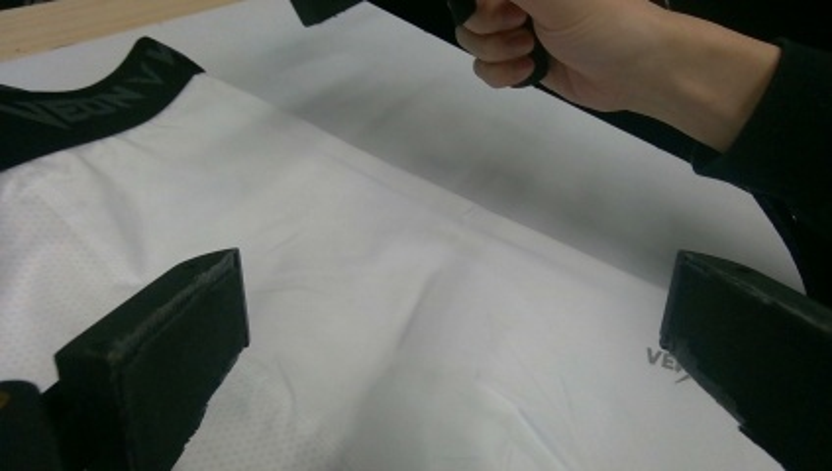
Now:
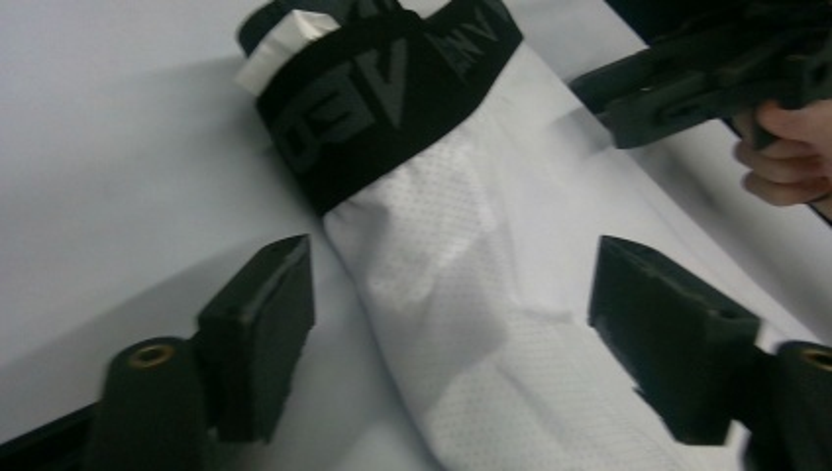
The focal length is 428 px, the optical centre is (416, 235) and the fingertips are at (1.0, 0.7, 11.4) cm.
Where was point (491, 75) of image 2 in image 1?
[148, 112]
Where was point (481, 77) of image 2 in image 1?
[124, 117]
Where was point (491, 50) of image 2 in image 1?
[155, 92]
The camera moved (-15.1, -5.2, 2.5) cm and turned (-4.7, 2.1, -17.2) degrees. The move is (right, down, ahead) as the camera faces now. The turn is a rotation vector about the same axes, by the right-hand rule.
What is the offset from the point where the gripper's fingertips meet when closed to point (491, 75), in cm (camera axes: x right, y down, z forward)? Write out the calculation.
In image 1: (148, 112)
Lens distortion: small
With the camera's turn undone = (148, 112) rotated by (4.7, -2.1, 17.2) degrees = (173, -11)
Disparity in x = 173 - 491 = -318 px
Pixels from centre = 173 - 416 = -243 px
Depth = (focal length * move right - pixels from centre * move ahead) / disparity = (428 * (-15.1) - (-243) * 2.5) / (-318) = (-6462.8 - (-607.5)) / (-318) = -5855.3 / (-318) = 18.4 cm
Right of the camera = (x - centre x) * depth / focal length = (491 - 416) * 18.4 / 428 = 3.2 cm
Down from the camera = (y - centre y) * depth / focal length = (75 - 235) * 18.4 / 428 = -6.9 cm
From the fingertips = (right, down, depth) - fingertips = (3.2, -6.9, 18.4) - (1.0, 0.7, 11.4) = (2.2, -7.6, 7.0) cm
Is that point where the fingertips would close? no
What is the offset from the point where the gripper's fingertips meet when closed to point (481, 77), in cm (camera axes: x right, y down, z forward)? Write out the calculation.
In image 1: (124, 117)
Lens distortion: small
With the camera's turn undone = (124, 117) rotated by (4.7, -2.1, 17.2) degrees = (147, -14)
Disparity in x = 147 - 481 = -334 px
Pixels from centre = 147 - 416 = -269 px
Depth = (focal length * move right - pixels from centre * move ahead) / disparity = (428 * (-15.1) - (-269) * 2.5) / (-334) = (-6462.8 - (-672.5)) / (-334) = -5790.3 / (-334) = 17.3 cm
Right of the camera = (x - centre x) * depth / focal length = (481 - 416) * 17.3 / 428 = 2.6 cm
Down from the camera = (y - centre y) * depth / focal length = (77 - 235) * 17.3 / 428 = -6.4 cm
From the fingertips = (right, down, depth) - fingertips = (2.6, -6.4, 17.3) - (1.0, 0.7, 11.4) = (1.6, -7.1, 5.9) cm
Is that point where the fingertips would close? no
